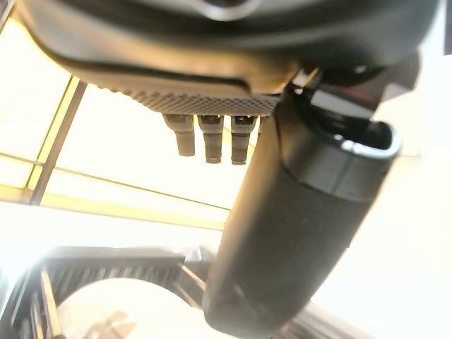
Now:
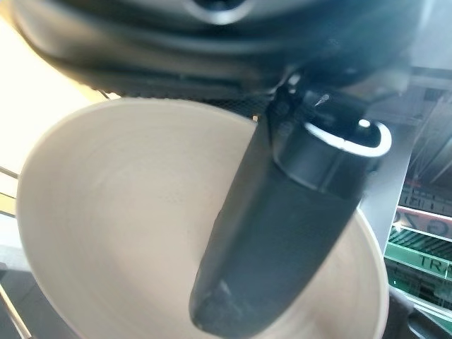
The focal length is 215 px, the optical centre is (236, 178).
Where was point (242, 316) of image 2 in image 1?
moved
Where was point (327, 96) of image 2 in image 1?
moved
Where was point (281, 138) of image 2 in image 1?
moved
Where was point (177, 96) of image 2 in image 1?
moved
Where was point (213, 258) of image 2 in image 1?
moved
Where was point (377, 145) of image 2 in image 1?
on the gripper
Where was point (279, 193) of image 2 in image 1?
moved
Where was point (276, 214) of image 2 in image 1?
moved
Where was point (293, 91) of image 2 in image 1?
moved
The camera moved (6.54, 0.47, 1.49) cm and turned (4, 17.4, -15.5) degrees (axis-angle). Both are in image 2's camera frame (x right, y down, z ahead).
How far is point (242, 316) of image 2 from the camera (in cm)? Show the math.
Same point in image 1: it moved, so can't triangulate
Depth: about 6.7 cm
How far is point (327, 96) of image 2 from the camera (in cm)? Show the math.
Same point in image 1: it moved, so can't triangulate
Depth: about 5.7 cm
